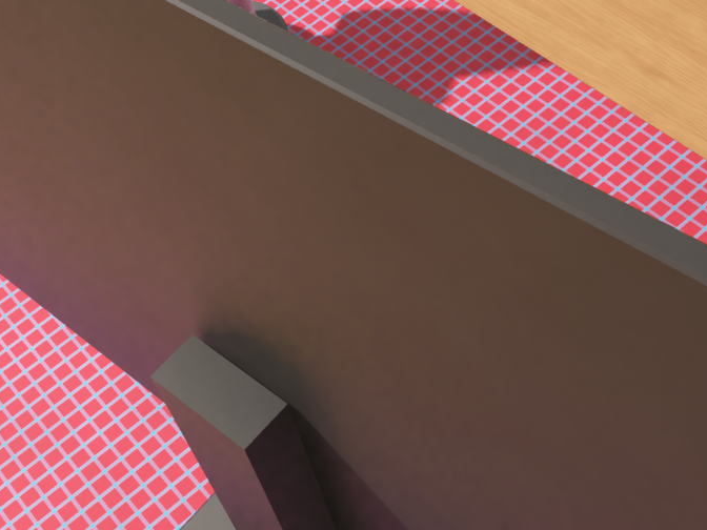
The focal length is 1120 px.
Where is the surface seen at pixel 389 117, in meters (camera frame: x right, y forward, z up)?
(0.008, 0.236, 0.031)

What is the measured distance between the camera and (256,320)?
0.399m

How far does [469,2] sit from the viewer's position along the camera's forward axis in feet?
7.661

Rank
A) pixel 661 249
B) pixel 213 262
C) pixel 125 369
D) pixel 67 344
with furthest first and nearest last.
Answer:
pixel 67 344
pixel 125 369
pixel 213 262
pixel 661 249

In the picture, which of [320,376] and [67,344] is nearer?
[320,376]

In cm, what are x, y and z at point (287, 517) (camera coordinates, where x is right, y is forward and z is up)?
(-2.9, 49.4, -11.1)

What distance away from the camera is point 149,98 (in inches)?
12.58

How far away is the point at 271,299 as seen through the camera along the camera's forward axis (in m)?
0.371

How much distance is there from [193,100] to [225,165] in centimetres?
2.4

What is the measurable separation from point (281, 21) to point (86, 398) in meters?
0.359

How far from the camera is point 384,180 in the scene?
0.257 metres

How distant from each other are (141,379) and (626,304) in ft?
1.428

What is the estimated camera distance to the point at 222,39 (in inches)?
10.34

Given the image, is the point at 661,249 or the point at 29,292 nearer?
the point at 661,249

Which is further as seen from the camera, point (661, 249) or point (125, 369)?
point (125, 369)

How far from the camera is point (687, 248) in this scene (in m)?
0.205

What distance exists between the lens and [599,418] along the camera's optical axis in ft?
0.878

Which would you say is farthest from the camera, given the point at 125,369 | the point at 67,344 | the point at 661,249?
the point at 67,344

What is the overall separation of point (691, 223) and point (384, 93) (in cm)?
61.5

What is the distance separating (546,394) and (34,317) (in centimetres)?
63.1

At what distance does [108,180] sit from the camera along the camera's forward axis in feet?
1.318

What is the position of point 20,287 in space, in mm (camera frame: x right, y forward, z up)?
(-202, 679, -14)

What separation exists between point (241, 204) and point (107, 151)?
7.4cm
